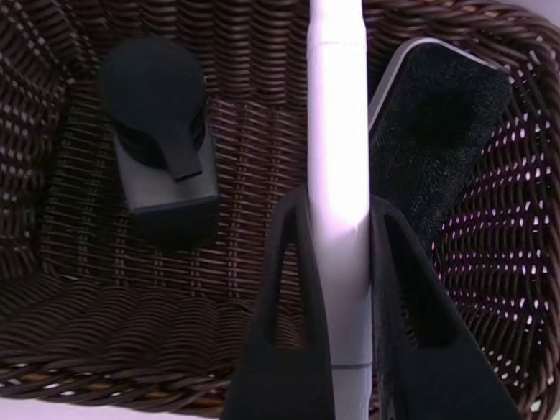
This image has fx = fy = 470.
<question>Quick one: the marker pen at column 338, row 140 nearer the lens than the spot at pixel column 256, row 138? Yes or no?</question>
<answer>Yes</answer>
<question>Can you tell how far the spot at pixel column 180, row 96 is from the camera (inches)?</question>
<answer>6.1 inches</answer>
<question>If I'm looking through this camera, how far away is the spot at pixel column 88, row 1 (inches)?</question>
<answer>9.6 inches</answer>
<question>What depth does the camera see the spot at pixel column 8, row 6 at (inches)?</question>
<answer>9.1 inches</answer>
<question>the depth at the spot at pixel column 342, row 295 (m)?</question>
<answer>0.146 metres</answer>
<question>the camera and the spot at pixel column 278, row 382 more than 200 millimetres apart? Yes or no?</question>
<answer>No</answer>
